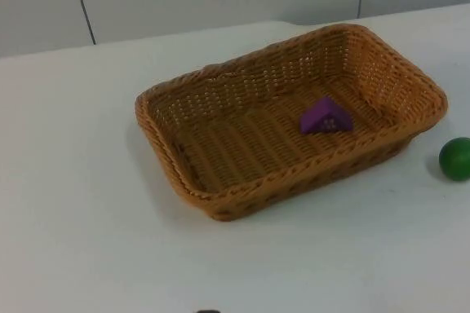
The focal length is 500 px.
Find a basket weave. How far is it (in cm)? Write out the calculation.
Pixel: (219, 124)
Opposite edges: (162, 165), (415, 67)
Apparent size = sqrt((415 - 162)^2 + (165 - 67)^2) = 271 px
Real size: about 30.3 cm
Depth = focal length * real size / apparent size = 500 * 30.3 / 271 = 55.9 cm
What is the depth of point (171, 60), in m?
0.736
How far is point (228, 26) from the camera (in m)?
0.785
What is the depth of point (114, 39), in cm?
78.0
